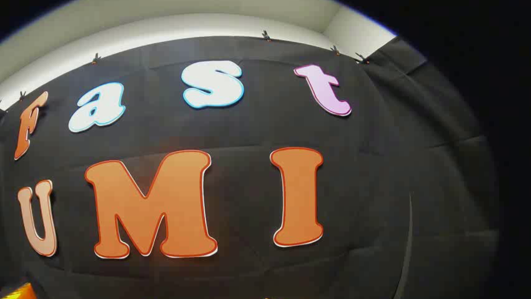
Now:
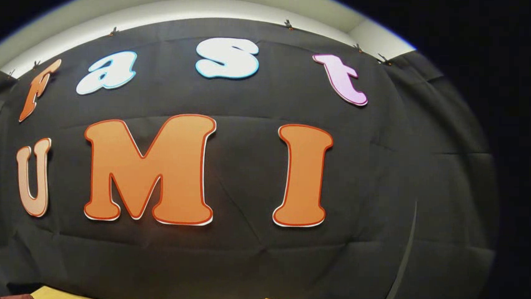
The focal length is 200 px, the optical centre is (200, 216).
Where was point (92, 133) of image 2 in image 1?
[92, 175]
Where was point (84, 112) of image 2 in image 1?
[80, 151]
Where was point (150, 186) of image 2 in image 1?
[156, 224]
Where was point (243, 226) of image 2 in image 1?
[248, 252]
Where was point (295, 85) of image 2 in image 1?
[280, 106]
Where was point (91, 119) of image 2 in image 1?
[89, 159]
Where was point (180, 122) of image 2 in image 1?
[176, 160]
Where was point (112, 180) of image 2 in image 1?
[118, 221]
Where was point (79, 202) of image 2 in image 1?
[88, 243]
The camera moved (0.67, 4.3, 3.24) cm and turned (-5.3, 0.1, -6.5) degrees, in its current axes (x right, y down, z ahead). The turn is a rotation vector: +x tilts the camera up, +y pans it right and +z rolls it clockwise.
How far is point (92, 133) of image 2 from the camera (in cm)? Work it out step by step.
Match in image 1: (92, 175)
Lens distortion: too large to triangulate
Depth ≈ 44.8 cm
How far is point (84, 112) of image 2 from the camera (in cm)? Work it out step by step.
Match in image 1: (80, 151)
Lens distortion: too large to triangulate
Depth ≈ 44.5 cm
